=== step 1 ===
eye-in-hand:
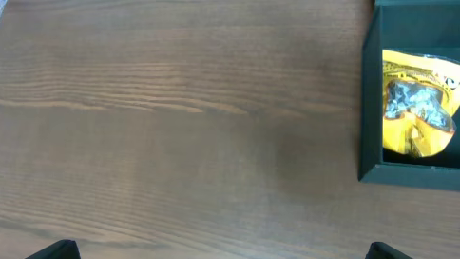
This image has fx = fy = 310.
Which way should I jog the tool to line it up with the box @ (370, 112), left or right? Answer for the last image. right
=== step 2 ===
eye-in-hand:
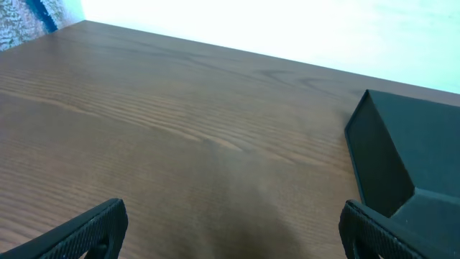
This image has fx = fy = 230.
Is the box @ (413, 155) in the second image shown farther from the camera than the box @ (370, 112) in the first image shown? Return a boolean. false
